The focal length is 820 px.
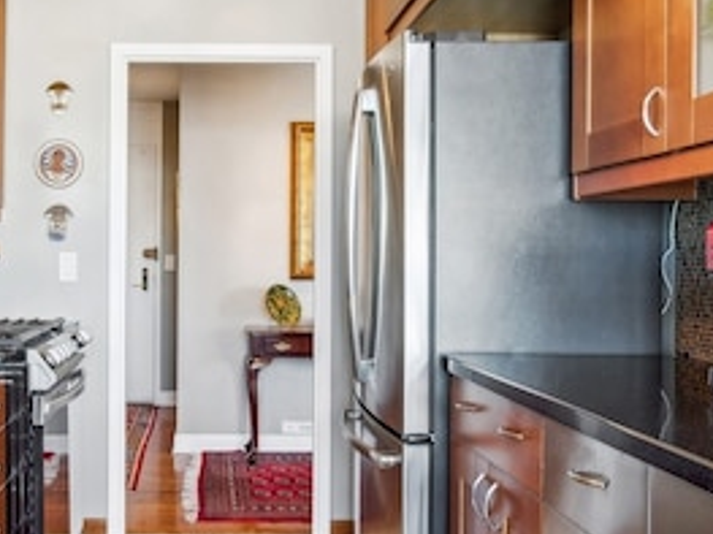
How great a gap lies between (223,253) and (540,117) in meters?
3.03

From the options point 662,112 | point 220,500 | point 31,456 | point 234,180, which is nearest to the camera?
point 662,112

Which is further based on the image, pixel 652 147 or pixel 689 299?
pixel 689 299

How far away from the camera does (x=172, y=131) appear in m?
6.38

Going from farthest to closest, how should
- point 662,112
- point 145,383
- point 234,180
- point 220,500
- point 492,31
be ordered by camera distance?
point 145,383 > point 234,180 > point 220,500 > point 492,31 > point 662,112

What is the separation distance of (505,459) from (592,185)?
2.56 feet

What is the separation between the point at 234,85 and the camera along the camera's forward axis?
16.5 feet

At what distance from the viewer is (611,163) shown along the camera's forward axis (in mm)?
2174

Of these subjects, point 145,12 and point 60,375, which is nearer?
point 60,375

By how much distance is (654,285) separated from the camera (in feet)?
8.17

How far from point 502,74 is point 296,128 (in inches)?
113

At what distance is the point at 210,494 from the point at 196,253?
5.15 ft

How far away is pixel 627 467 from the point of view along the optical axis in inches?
57.7

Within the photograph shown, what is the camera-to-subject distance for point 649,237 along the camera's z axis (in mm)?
2487

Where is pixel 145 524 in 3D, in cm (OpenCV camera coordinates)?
(-95, 114, 362)

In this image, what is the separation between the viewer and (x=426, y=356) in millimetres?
2373

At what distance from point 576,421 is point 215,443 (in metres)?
3.75

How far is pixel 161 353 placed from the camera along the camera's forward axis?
631 centimetres

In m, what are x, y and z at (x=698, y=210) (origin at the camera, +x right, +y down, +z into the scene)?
(0.90, -0.16, 2.43)

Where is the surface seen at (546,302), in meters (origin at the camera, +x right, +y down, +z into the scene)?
(0.51, 0.09, 2.43)

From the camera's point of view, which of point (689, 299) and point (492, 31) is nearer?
point (689, 299)

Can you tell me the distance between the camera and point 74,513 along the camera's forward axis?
10.1ft

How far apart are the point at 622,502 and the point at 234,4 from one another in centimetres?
269
